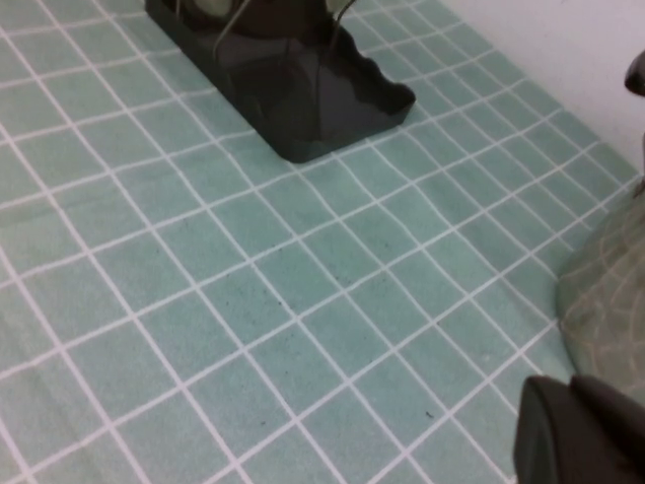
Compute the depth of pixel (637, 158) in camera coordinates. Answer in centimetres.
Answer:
Around 62.3 centimetres.
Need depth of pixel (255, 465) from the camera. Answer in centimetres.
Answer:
Around 31.0 centimetres.
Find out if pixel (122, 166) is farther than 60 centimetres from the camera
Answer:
No.
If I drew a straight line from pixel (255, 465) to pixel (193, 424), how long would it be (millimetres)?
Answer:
Around 38 millimetres.
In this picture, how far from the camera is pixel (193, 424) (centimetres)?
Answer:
Around 31.3 centimetres.
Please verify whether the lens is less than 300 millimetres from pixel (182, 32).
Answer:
No.
